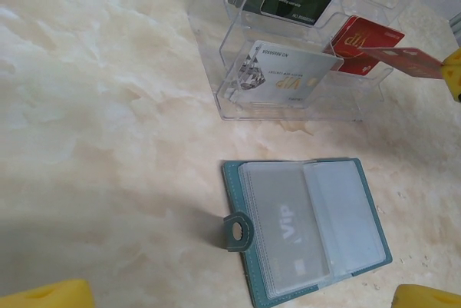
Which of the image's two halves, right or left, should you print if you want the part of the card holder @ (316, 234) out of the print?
Left.
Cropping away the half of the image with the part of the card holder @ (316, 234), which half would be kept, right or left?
Left.
